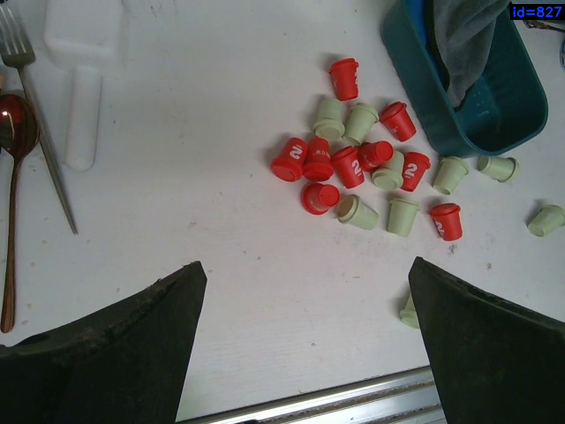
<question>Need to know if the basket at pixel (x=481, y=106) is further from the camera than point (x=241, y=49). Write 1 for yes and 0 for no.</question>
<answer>1</answer>
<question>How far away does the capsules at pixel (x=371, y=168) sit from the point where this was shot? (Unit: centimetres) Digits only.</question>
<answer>42.1</answer>
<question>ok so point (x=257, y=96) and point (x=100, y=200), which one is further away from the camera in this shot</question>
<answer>point (x=257, y=96)</answer>
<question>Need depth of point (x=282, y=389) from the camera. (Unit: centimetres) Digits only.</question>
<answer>37.2</answer>
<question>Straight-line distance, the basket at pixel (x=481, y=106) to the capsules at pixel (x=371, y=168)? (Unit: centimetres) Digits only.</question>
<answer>22.6</answer>
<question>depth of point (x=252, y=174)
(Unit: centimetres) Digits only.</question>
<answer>38.9</answer>
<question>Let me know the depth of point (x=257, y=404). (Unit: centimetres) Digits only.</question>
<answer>36.7</answer>
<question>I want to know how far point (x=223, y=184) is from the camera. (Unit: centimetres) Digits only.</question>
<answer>37.8</answer>
